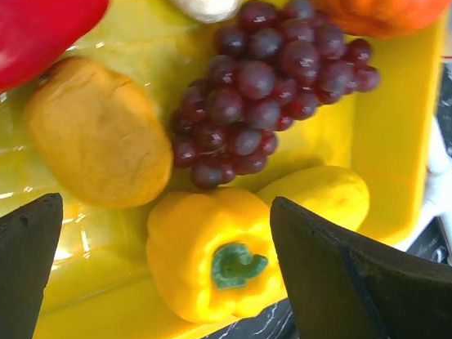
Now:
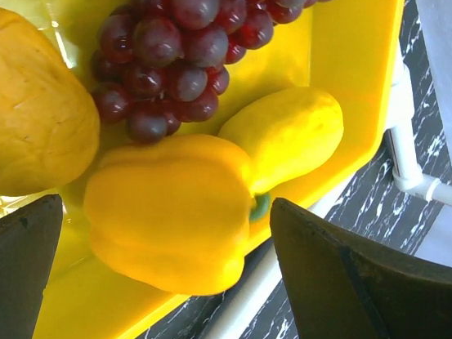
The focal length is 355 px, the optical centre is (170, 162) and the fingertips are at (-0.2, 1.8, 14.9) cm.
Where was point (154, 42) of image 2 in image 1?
[221, 105]
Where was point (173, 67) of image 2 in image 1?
[234, 127]
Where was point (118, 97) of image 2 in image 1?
[188, 148]
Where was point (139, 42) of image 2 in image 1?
[210, 105]
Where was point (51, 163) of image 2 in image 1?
[138, 183]
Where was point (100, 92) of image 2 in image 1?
[176, 142]
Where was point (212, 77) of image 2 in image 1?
[264, 139]
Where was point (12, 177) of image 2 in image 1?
[110, 190]
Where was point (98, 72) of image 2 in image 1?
[176, 127]
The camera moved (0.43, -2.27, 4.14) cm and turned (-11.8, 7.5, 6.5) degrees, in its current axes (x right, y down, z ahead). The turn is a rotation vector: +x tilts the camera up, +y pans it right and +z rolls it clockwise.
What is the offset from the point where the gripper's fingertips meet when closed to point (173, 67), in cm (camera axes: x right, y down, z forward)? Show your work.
Match in image 1: (234, 127)
Lens distortion: small
Corrected for the turn = (234, 127) rotated by (11.8, -7.5, -6.5) degrees = (180, 47)
Disparity in y = 47 - 67 = -20 px
Pixels from centre = 47 - 162 = -115 px
Depth = (focal length * move down - pixels from centre * move ahead) / disparity = (355 * (-2.27) - (-115) * 4.14) / (-20) = (-805.85 - (-476.1)) / (-20) = -329.75 / (-20) = 16.5 cm
Right of the camera = (x - centre x) * depth / focal length = (173 - 170) * 16.5 / 355 = 0.1 cm
Down from the camera = (y - centre y) * depth / focal length = (67 - 162) * 16.5 / 355 = -4.4 cm
From the fingertips = (right, down, depth) - fingertips = (0.1, -4.4, 16.5) - (-0.2, 1.8, 14.9) = (0.3, -6.2, 1.6) cm
Would the fingertips close on that exact spot? no
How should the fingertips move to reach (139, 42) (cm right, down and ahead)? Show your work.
Match in image 1: (210, 105)
Lens distortion: small
Corrected for the turn = (210, 105) rotated by (11.8, -7.5, -6.5) degrees = (153, 25)
Disparity in y = 25 - 42 = -17 px
Pixels from centre = 25 - 162 = -137 px
Depth = (focal length * move down - pixels from centre * move ahead) / disparity = (355 * (-2.27) - (-137) * 4.14) / (-17) = (-805.85 - (-567.18)) / (-17) = -238.67 / (-17) = 14.0 cm
Right of the camera = (x - centre x) * depth / focal length = (139 - 170) * 14.0 / 355 = -1.2 cm
Down from the camera = (y - centre y) * depth / focal length = (42 - 162) * 14.0 / 355 = -4.7 cm
From the fingertips = (right, down, depth) - fingertips = (-1.2, -4.7, 14.0) - (-0.2, 1.8, 14.9) = (-1.0, -6.5, -0.9) cm
Would the fingertips close on that exact spot? no
